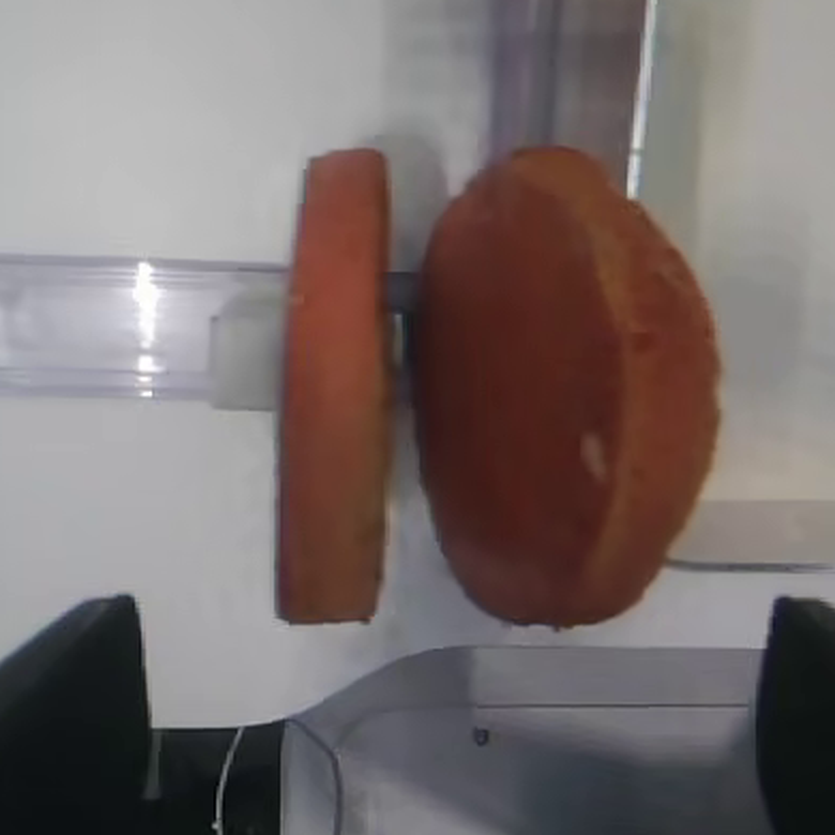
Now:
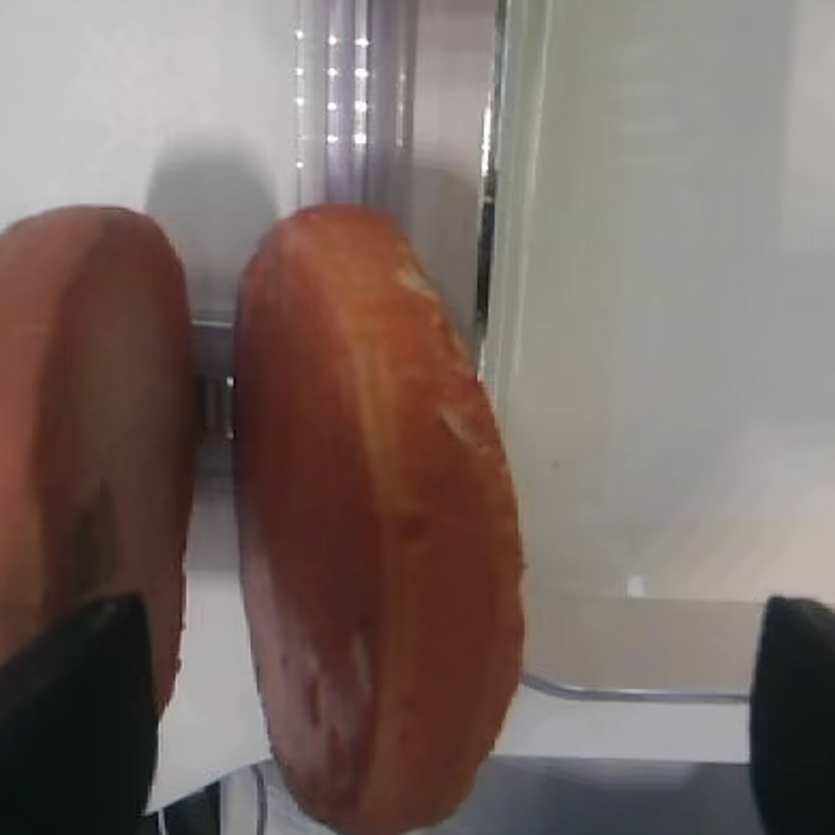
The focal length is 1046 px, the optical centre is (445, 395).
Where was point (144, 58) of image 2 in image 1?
[351, 56]
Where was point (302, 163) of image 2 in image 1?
[470, 138]
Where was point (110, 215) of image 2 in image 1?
[374, 152]
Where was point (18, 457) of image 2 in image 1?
[371, 291]
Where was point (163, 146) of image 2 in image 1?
[362, 125]
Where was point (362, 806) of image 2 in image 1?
[587, 571]
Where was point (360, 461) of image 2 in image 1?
[598, 303]
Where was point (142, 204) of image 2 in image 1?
hidden
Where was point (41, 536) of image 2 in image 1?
[385, 349]
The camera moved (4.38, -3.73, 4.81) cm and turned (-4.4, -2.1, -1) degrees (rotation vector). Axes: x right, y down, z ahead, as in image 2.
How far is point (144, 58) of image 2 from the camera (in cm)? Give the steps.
Same point in image 1: (351, 56)
Lens distortion: small
Corrected for the turn = (351, 56) rotated by (4.4, 2.1, 1) degrees = (394, -36)
Disparity in x = 394 - 144 = 250 px
Pixels from centre = 394 - 445 = -51 px
Depth = (focal length × move right - pixels from centre × move ahead) / disparity = (1046 × 4.38 - (-51) × 4.81) / 250 = (4581.48 - (-245.31)) / 250 = 4826.79 / 250 = 19.3 cm
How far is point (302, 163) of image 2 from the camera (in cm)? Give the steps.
Same point in image 1: (470, 138)
Lens distortion: small
Corrected for the turn = (470, 138) rotated by (4.4, 2.1, 1) degrees = (515, 51)
Disparity in x = 515 - 302 = 213 px
Pixels from centre = 515 - 445 = 70 px
Depth = (focal length × move right - pixels from centre × move ahead) / disparity = (1046 × 4.38 - 70 × 4.81) / 213 = (4581.48 - 336.7) / 213 = 4244.78 / 213 = 19.9 cm
